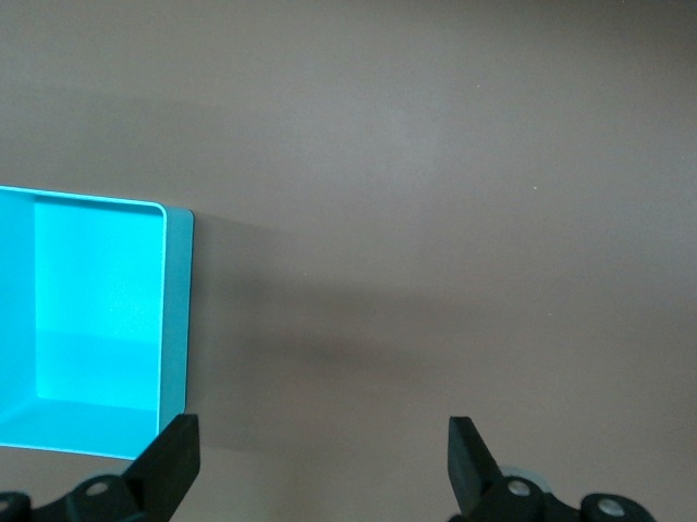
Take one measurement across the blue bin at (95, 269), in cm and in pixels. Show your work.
True size ≈ 33.6 cm
Edge pixels: (85, 453), (97, 196)
Size in the image = √((97 − 85)² + (453 − 196)²) = 257 px
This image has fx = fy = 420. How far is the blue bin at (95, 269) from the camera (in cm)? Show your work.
Depth = focal length × true size ÷ size in the image = 420 × 33.6 ÷ 257 = 54.9 cm
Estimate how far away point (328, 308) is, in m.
0.591
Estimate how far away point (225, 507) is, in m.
0.640
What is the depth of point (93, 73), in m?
0.553
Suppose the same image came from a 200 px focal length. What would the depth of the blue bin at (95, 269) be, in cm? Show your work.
Depth = focal length × true size ÷ size in the image = 200 × 33.6 ÷ 257 = 26.1 cm
